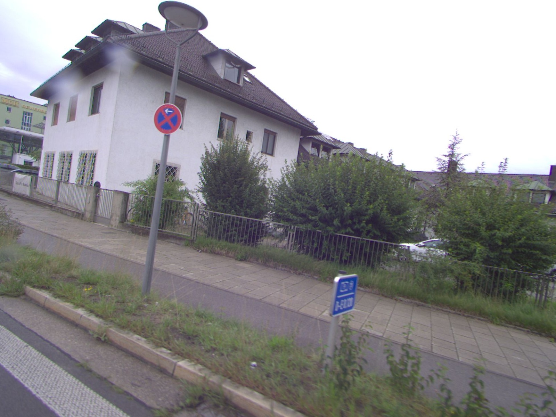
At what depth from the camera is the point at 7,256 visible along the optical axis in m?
5.73

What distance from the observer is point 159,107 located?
4863mm

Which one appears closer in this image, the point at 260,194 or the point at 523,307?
the point at 523,307

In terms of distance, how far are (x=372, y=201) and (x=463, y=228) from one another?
2.47 m

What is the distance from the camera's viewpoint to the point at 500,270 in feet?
26.6

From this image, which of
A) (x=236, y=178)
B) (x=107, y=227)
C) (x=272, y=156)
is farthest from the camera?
(x=272, y=156)

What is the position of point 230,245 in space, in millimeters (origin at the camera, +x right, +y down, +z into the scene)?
(-1311, 977, 9491)

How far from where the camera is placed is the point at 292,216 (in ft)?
29.2

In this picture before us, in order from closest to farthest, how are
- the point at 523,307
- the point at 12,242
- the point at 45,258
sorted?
the point at 45,258, the point at 12,242, the point at 523,307

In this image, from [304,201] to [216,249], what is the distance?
274 cm

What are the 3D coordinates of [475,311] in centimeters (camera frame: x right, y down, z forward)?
(422, 212, 720)

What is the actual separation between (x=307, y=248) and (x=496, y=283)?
485cm

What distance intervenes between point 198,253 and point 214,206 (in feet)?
5.82

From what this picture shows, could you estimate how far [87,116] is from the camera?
17.1 m

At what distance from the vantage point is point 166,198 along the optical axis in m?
10.4

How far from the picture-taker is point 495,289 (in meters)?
8.45

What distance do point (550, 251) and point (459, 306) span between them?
9.66 ft

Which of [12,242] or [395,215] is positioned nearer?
[12,242]

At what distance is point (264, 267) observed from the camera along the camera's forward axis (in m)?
8.73

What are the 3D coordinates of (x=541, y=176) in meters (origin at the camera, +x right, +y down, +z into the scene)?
(27.61, -3.21, 35.51)

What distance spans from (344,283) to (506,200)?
14.9ft

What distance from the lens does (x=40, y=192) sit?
15468mm

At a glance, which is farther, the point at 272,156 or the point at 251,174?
the point at 272,156
